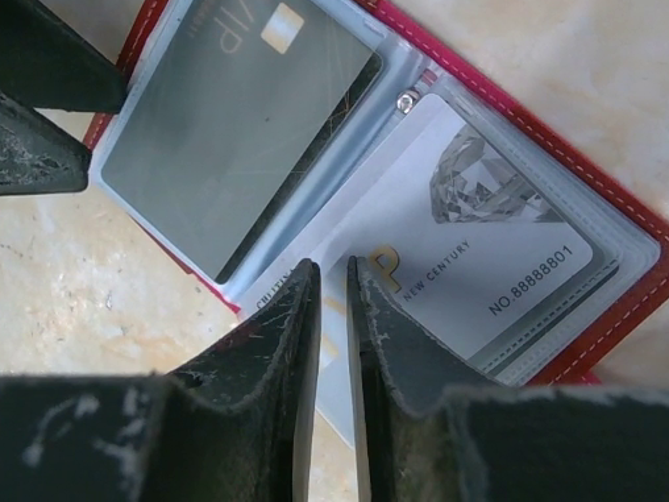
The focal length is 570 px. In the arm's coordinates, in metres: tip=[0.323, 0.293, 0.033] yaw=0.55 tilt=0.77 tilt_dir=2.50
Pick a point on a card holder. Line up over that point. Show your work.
Card holder: at (548, 356)
Going straight down, the gripper lands at: (341, 262)
Error right in the picture ≈ 0.055 m
Error up in the picture ≈ -0.018 m
Picture right, in the arm's axes = (cos(yaw), sin(yaw)) = (cos(0.55), sin(0.55)) = (0.853, 0.523)
Picture up, in the arm's axes = (-sin(yaw), cos(yaw)) = (-0.523, 0.853)
Move = error right × picture right + error up × picture up = 0.055 × (0.853, 0.523) + (-0.018) × (-0.523, 0.853) = (0.056, 0.013) m
New position = tip + move = (0.323, 0.293) + (0.056, 0.013) = (0.379, 0.306) m
Length of the move = √(0.056² + 0.013²) = 0.057 m
Lined up before moving (within 0.02 m)? 0.057 ≥ 0.02, so no
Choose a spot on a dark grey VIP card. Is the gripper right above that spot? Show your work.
Dark grey VIP card: at (265, 73)
Going straight down, the gripper lands at: (341, 262)
Error right in the picture ≈ -0.022 m
Error up in the picture ≈ 0.050 m
Picture right, in the arm's axes = (cos(yaw), sin(yaw)) = (cos(0.55), sin(0.55)) = (0.853, 0.523)
Picture up, in the arm's axes = (-sin(yaw), cos(yaw)) = (-0.523, 0.853)
Move = error right × picture right + error up × picture up = -0.022 × (0.853, 0.523) + 0.050 × (-0.523, 0.853) = (-0.045, 0.031) m
New position = tip + move = (0.323, 0.293) + (-0.045, 0.031) = (0.278, 0.324) m
Length of the move = √((-0.045)² + 0.031²) = 0.055 m
Lined up (within 0.02 m)? 0.055 ≥ 0.02, so no
